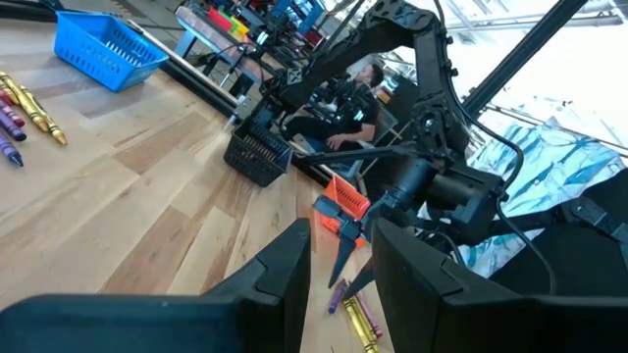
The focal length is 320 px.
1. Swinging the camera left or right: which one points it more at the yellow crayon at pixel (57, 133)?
left
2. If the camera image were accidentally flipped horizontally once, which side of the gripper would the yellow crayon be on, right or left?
right
